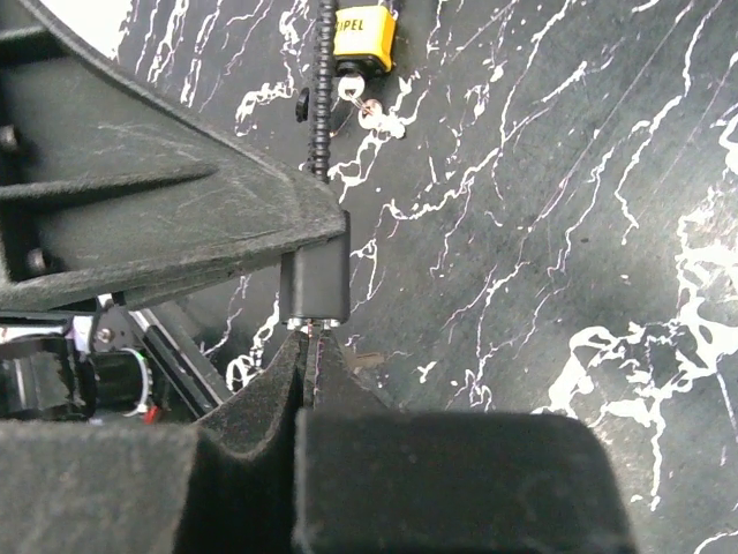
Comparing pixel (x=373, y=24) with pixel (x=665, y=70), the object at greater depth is pixel (x=373, y=24).
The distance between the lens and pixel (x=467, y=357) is three hundred four millimetres.
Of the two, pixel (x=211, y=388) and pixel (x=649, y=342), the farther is pixel (x=211, y=388).
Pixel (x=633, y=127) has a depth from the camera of two hundred sixty-two millimetres.
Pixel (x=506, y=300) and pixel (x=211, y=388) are two hundred sixty-eight millimetres apart.
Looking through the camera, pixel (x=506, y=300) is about two hundred ninety-three millimetres away.
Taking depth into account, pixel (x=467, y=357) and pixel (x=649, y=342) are ninety-five millimetres apart.
